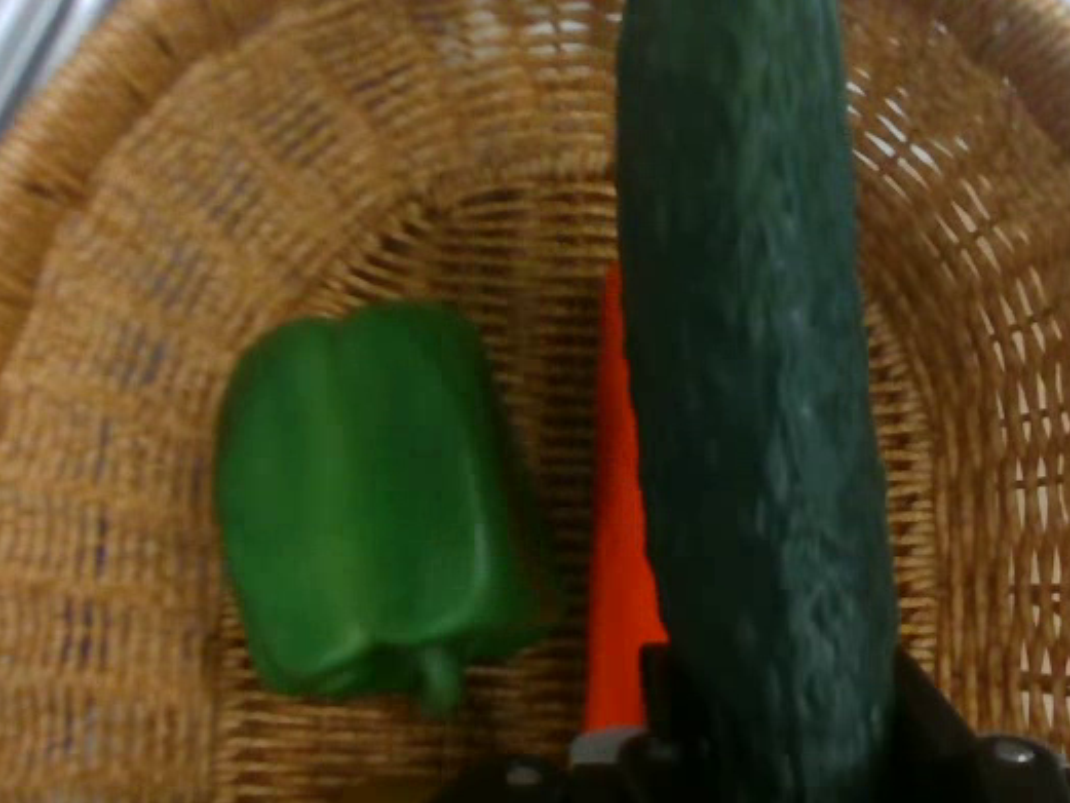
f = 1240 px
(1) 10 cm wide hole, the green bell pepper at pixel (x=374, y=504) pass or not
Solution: Yep.
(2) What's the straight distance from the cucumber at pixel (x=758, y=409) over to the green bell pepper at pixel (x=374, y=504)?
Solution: About 14.1 cm, straight-line.
